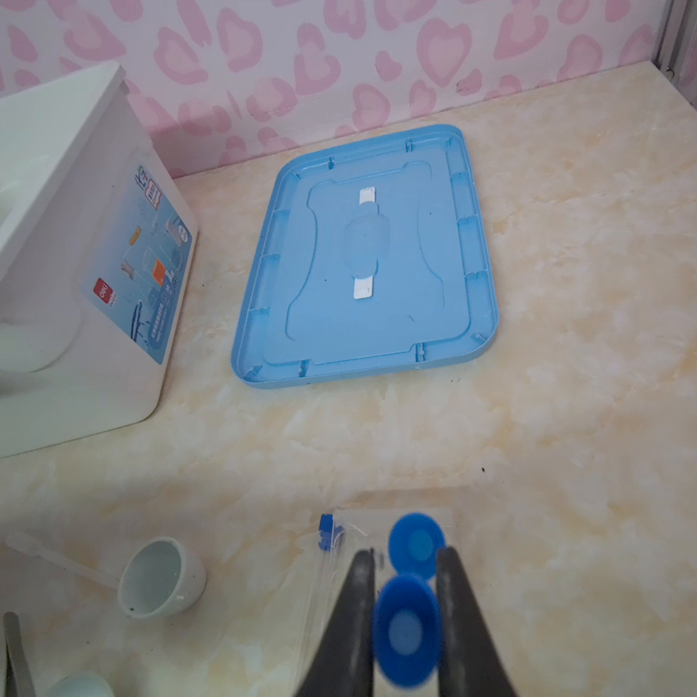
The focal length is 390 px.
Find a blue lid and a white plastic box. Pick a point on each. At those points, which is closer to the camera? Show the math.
Blue lid: pixel (368, 296), depth ≈ 37.8 cm
White plastic box: pixel (24, 226), depth ≈ 24.6 cm
Comparison: 24.6 < 37.8
Answer: white plastic box
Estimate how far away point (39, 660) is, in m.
0.27
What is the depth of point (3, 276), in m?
0.23
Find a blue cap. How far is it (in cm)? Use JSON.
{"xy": [415, 535], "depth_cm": 10.8}
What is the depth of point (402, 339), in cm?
34.5
